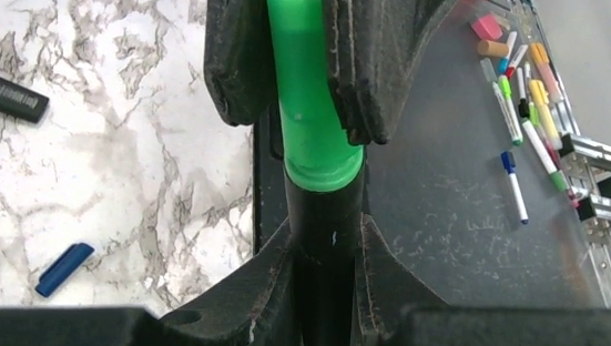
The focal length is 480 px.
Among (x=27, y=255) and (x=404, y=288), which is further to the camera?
(x=27, y=255)

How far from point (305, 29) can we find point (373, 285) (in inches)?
1.87

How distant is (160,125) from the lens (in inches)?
17.16

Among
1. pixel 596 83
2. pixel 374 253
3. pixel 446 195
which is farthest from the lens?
pixel 596 83

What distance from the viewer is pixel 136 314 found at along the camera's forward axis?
0.04 meters

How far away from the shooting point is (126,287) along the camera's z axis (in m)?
0.37

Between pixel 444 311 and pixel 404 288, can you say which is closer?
pixel 444 311

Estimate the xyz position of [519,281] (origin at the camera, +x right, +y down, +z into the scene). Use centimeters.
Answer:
(26.3, 13.3, 56.8)

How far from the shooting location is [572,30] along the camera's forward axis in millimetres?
2484

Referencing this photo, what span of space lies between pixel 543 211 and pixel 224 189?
0.46 metres

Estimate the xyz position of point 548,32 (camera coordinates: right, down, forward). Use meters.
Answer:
(1.403, -0.811, 2.628)

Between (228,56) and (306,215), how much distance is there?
0.124ft

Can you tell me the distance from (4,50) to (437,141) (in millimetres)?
457

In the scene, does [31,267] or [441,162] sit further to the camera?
[441,162]

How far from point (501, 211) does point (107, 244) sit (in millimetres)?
464

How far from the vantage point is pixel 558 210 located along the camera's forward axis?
0.67 metres

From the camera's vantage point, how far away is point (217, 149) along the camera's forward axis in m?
0.45

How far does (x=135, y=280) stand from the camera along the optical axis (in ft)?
1.22

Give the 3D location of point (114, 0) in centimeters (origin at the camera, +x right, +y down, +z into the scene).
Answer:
(-17.9, -16.3, 46.8)

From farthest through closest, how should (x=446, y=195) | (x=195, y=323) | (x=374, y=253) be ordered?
(x=446, y=195) > (x=374, y=253) > (x=195, y=323)

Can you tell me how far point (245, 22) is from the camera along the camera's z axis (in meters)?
0.08

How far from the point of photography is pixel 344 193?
9.7 centimetres

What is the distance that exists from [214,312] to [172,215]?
1.120 ft
